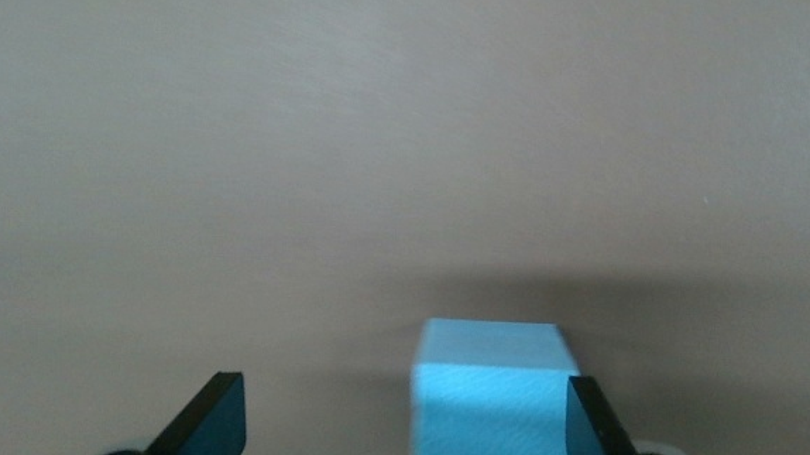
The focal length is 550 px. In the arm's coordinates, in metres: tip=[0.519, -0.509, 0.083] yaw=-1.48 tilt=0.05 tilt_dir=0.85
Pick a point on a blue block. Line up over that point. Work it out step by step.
Blue block: pixel (491, 420)
Where the gripper would land: (416, 348)
Error right in the picture: about 0.025 m
Error up in the picture: about -0.019 m
Picture right, in the arm's axes = (cos(yaw), sin(yaw)) = (cos(-1.48), sin(-1.48)) = (0.091, -0.996)
Picture up, in the arm's axes = (-sin(yaw), cos(yaw)) = (0.996, 0.091)
Move = error right * picture right + error up * picture up = 0.025 * (0.091, -0.996) + (-0.019) * (0.996, 0.091) = (-0.017, -0.027) m
Target = tip + move = (0.519, -0.509) + (-0.017, -0.027) = (0.502, -0.536) m
Length of the move = sqrt((-0.017)^2 + (-0.027)^2) = 0.032 m
Already lined up (within 0.02 m)? 0.032 >= 0.02, so no
